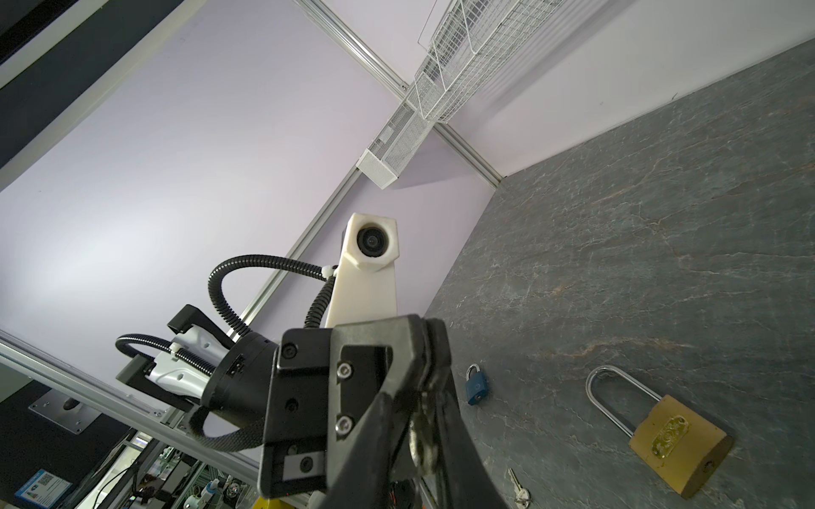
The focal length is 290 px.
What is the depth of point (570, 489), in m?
0.29
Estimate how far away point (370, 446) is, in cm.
7.0
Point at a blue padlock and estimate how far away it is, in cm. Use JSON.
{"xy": [477, 388], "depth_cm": 45.3}
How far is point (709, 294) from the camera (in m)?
0.28
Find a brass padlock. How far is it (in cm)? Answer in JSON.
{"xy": [674, 444], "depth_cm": 23.3}
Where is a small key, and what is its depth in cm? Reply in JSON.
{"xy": [518, 485], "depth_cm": 32.8}
